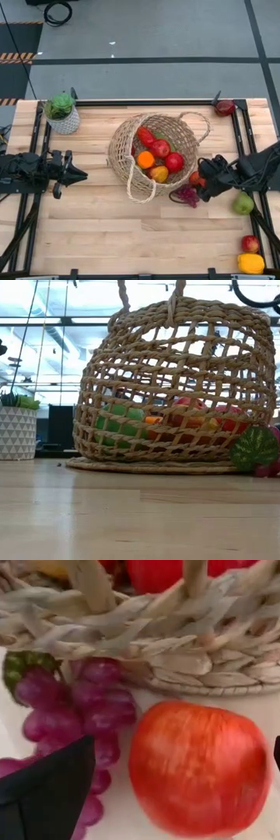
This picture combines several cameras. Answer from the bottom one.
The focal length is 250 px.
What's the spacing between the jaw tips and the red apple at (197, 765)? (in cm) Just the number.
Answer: 1.0
